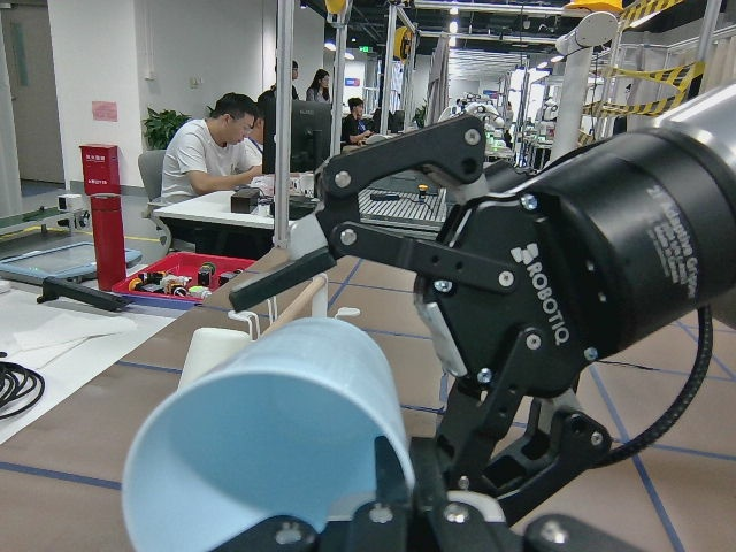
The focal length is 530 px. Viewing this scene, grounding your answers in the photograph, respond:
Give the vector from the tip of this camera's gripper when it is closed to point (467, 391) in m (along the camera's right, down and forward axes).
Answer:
(0.025, -0.014, 0.045)

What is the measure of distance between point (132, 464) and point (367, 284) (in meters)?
1.06

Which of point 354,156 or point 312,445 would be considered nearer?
point 354,156

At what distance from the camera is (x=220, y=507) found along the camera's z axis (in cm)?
18.0

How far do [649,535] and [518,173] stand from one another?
0.50 metres

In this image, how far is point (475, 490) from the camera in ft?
0.64

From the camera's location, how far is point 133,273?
1298mm

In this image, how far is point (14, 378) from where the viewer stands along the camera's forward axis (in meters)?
0.84

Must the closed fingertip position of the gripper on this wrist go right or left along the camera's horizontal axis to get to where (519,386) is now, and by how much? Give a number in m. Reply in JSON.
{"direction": "right", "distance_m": 0.041}

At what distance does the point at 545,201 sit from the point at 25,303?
1.25m

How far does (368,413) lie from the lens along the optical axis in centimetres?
13.7

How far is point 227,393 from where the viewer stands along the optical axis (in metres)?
0.19

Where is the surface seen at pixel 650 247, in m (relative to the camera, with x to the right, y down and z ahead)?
(0.092, -0.010, 0.175)

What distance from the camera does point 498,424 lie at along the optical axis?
189mm

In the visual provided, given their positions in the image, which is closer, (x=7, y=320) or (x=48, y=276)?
(x=7, y=320)

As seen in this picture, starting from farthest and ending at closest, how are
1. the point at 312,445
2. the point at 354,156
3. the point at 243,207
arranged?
1. the point at 243,207
2. the point at 312,445
3. the point at 354,156

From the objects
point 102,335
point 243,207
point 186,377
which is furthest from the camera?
point 243,207

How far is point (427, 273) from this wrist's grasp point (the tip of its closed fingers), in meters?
0.06

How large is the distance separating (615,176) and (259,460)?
0.535ft

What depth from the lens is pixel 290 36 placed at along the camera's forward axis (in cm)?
125.5

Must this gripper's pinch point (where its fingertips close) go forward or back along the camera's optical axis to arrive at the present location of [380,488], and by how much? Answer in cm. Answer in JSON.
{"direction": "back", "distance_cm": 3.1}

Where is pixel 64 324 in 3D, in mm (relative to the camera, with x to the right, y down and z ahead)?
(-606, 92, 1056)

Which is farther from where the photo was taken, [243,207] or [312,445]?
[243,207]

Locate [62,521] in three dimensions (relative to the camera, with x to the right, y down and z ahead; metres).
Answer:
(-0.284, 0.225, 0.490)

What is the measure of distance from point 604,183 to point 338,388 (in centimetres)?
11.7

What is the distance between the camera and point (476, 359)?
0.19m
